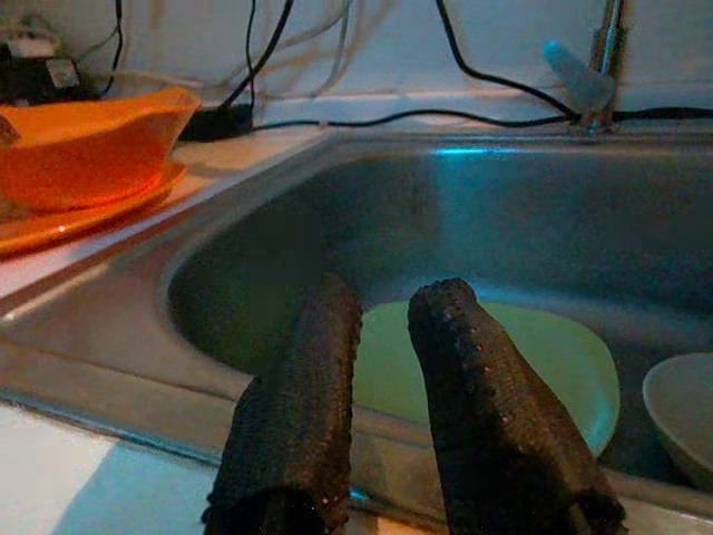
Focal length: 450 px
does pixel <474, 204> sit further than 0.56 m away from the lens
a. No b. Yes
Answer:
a
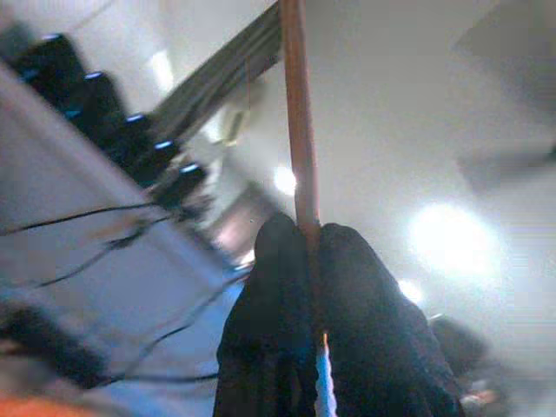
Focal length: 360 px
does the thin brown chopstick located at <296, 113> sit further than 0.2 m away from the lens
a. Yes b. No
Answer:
b
